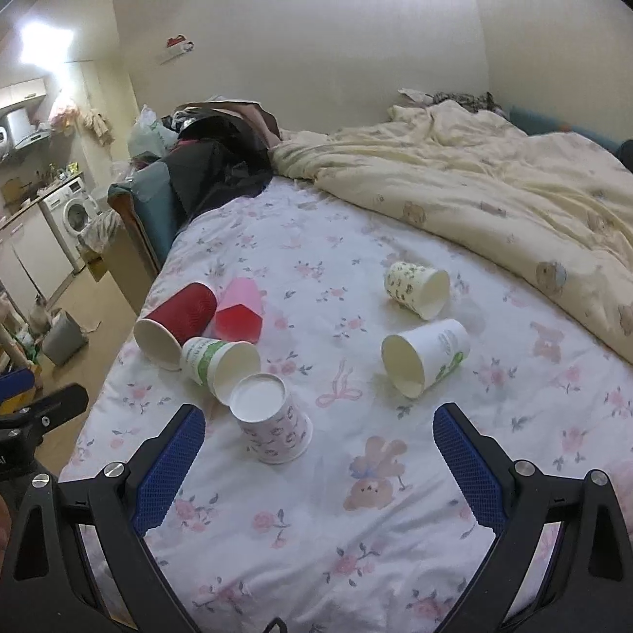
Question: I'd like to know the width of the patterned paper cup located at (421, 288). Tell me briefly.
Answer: About 58 millimeters, judging by the image.

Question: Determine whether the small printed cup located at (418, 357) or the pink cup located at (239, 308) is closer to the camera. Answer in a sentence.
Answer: That's the small printed cup.

